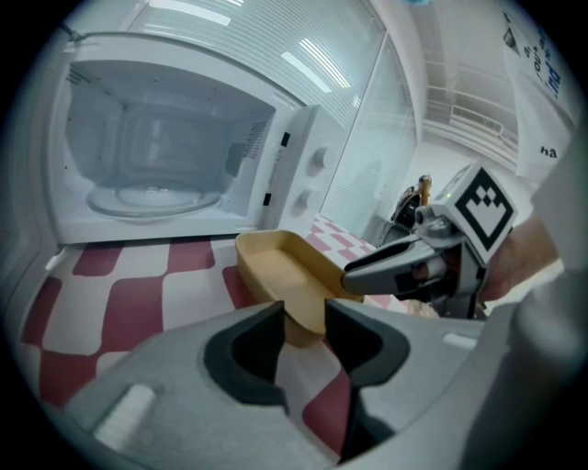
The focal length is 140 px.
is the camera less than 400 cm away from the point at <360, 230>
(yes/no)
yes
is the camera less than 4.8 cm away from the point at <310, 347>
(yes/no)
no
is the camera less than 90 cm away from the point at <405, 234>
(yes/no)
no
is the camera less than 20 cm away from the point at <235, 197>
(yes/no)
no
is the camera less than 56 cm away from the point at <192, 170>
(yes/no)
yes
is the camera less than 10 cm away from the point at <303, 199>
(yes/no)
no
